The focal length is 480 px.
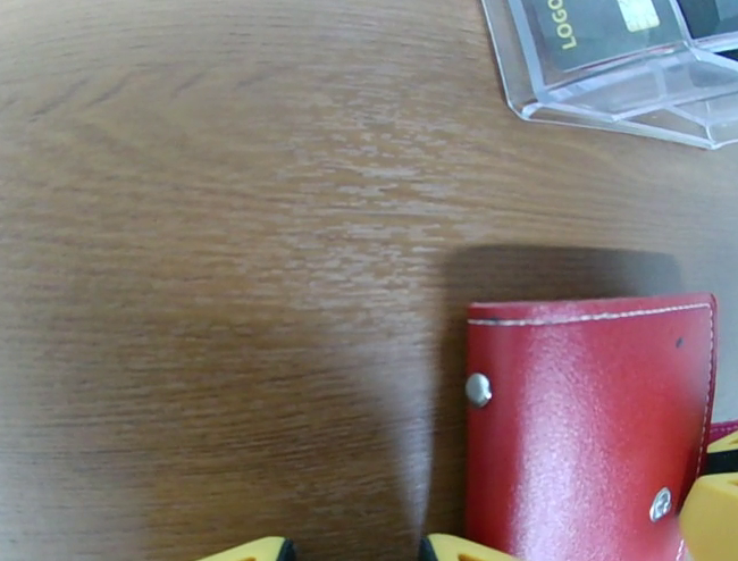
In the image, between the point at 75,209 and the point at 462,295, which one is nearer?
the point at 75,209

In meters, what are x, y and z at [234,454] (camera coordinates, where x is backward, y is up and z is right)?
(-0.084, -0.033, -0.026)

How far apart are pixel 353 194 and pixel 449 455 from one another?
5.7 cm

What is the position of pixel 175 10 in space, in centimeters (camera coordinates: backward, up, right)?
(-8.2, 5.8, -4.0)

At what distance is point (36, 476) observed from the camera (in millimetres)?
72

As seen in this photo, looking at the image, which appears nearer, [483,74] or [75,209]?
[75,209]

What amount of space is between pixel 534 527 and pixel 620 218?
7.8 cm

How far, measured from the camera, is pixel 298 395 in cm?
8.7

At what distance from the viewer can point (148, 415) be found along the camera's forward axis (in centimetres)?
8.0

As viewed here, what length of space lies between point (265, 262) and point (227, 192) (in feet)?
0.049

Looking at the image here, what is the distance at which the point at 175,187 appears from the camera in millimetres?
82

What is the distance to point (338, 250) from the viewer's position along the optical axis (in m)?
0.090

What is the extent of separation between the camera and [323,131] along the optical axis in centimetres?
9.0

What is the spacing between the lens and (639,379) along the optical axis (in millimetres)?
86

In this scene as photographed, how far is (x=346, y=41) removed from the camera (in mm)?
92

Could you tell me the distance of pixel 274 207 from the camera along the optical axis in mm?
87

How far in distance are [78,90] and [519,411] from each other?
10.5cm

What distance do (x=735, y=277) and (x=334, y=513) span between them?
0.148m

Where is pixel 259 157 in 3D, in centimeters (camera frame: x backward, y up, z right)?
(-8.7, 2.3, -2.1)
